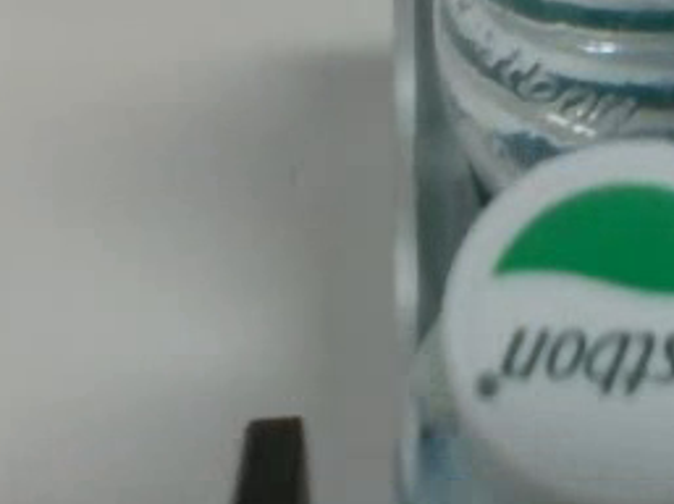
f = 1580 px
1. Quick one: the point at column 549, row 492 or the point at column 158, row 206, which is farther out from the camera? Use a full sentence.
In this photo, of the point at column 158, row 206 and the point at column 549, row 492, the more distant one is the point at column 158, row 206.
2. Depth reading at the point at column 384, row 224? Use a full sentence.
The range from the camera to the point at column 384, row 224 is 34.1 cm.
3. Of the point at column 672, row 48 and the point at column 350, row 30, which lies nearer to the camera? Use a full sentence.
In the depth comparison of the point at column 672, row 48 and the point at column 350, row 30, the closer one is the point at column 672, row 48.
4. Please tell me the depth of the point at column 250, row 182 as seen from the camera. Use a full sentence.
The distance between the lens and the point at column 250, row 182 is 35.0 cm.
